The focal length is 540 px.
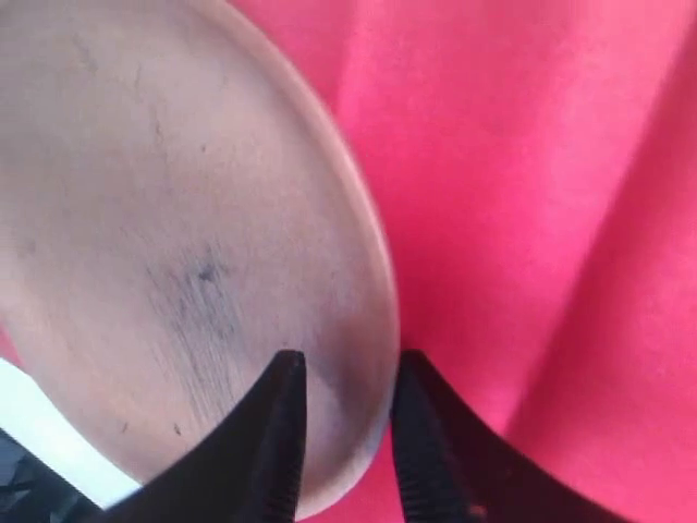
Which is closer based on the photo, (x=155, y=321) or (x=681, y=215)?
(x=681, y=215)

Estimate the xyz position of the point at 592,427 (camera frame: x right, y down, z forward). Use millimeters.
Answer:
(50, 38, 109)

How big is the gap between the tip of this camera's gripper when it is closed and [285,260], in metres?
0.033

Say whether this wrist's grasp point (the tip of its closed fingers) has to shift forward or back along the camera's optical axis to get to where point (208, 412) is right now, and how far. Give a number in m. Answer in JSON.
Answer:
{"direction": "forward", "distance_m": 0.032}

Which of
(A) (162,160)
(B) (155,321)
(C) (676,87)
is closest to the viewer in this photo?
(C) (676,87)

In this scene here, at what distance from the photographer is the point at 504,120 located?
0.315ft

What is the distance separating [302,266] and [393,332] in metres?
0.025

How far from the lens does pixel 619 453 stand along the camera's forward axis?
108mm

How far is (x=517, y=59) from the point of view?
92 mm

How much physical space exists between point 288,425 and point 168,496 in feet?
0.095

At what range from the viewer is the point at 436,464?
76mm

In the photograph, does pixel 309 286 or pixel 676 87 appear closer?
pixel 676 87

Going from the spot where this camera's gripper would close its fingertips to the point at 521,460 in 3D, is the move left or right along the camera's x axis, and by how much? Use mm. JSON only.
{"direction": "right", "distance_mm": 23}

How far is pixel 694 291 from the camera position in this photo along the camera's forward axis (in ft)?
0.301

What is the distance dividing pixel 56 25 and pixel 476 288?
11.1 centimetres

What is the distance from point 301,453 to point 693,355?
0.246 ft

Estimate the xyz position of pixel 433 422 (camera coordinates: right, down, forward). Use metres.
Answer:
(0.014, 0.029, 0.086)

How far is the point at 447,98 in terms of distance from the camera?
99 millimetres

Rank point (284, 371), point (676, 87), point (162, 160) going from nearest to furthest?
point (676, 87)
point (284, 371)
point (162, 160)

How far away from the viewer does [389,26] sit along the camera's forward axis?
100mm

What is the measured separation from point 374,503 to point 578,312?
0.263 ft

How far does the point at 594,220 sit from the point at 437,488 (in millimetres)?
53

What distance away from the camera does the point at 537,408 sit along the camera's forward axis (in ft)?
0.371

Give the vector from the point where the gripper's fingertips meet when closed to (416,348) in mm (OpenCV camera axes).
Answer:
(14, -9, 1)

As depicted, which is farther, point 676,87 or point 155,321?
point 155,321

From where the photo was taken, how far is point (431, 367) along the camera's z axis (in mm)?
107

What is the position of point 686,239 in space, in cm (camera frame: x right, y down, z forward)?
(5.6, 0.0, 9.0)
